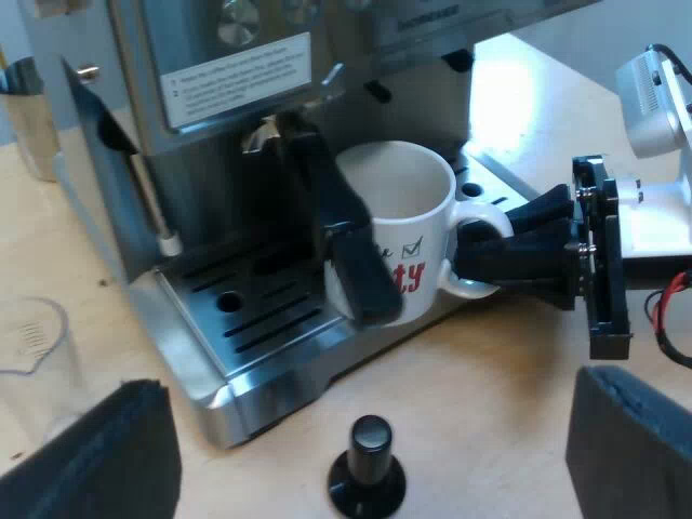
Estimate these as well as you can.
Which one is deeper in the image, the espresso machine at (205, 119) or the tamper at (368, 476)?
the tamper

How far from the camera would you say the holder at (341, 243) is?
11.4 inches

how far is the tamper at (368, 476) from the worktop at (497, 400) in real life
5.0 inches

